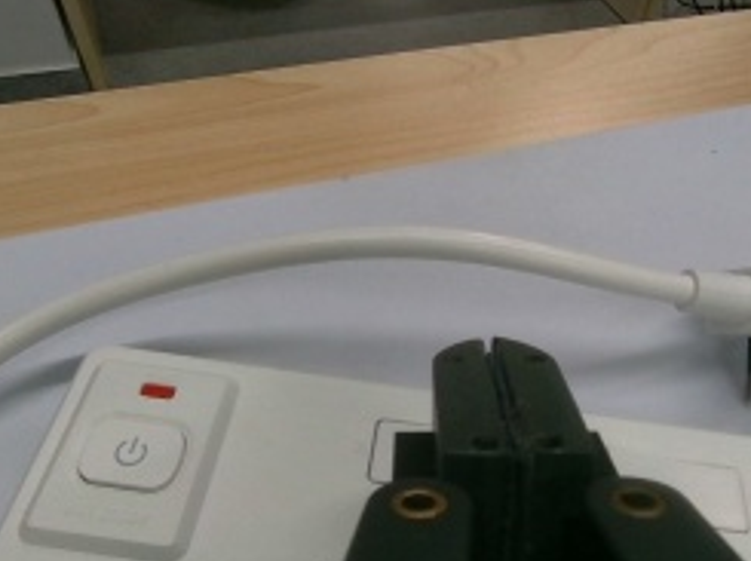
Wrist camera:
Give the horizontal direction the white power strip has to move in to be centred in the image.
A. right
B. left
A
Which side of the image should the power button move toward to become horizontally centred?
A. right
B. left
A
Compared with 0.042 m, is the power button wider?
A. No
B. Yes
A
